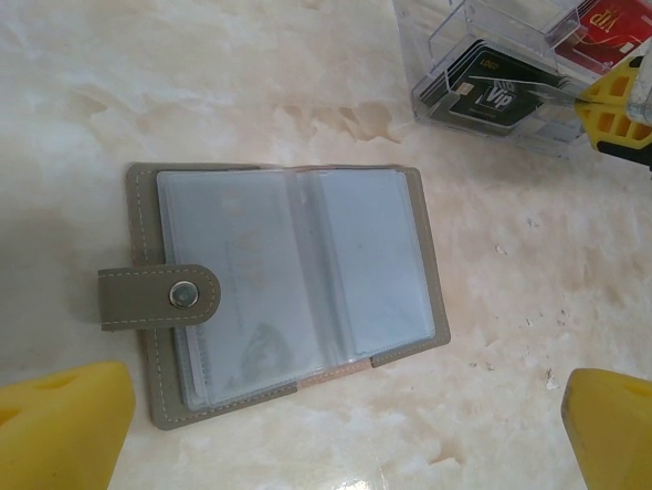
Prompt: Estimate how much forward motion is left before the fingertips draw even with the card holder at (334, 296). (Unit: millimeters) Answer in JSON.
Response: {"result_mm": 100}

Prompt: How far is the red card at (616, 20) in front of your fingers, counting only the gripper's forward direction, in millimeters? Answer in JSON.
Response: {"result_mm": 281}

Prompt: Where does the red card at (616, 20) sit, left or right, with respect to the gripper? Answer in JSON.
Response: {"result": "right"}

